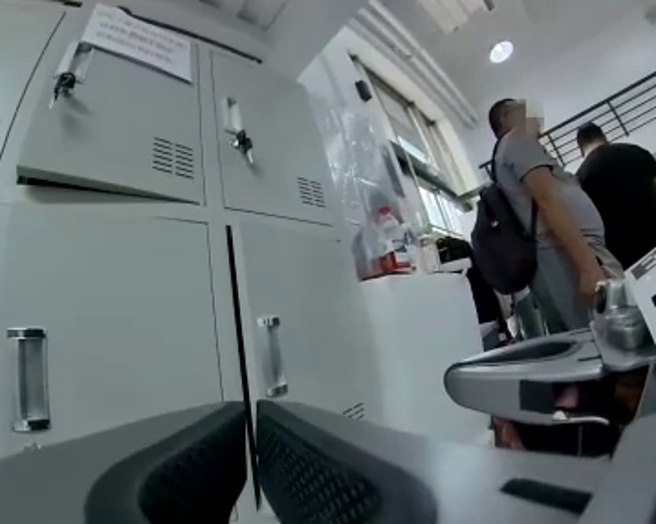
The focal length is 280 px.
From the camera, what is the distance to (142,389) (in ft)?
0.800

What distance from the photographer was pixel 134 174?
0.296 m

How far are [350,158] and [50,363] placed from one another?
0.797 meters

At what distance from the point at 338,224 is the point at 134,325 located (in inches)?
17.80

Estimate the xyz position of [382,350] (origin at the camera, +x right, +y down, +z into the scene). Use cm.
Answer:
(10.8, 16.9, 53.3)

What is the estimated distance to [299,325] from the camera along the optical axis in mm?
444

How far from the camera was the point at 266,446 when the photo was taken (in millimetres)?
92

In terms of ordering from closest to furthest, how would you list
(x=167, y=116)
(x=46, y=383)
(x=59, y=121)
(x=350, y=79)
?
1. (x=46, y=383)
2. (x=59, y=121)
3. (x=167, y=116)
4. (x=350, y=79)

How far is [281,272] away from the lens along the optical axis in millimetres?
445

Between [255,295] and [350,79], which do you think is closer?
[255,295]

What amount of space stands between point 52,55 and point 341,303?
0.656 metres

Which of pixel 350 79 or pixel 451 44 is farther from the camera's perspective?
pixel 451 44

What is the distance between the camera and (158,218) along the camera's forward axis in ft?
1.021

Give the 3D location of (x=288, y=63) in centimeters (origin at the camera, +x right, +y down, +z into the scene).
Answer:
(-18.4, -124.5, 152.0)

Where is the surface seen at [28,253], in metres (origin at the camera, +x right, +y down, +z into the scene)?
(-0.304, -0.011, 0.180)

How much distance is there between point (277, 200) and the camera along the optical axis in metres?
0.488

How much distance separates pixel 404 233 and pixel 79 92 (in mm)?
817

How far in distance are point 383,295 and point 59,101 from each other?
0.628 metres

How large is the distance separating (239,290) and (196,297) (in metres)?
0.066

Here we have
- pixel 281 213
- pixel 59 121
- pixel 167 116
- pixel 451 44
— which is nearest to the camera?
pixel 59 121

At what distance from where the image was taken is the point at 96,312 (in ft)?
0.741

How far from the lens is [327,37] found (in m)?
1.475

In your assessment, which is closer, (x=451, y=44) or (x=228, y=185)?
(x=228, y=185)
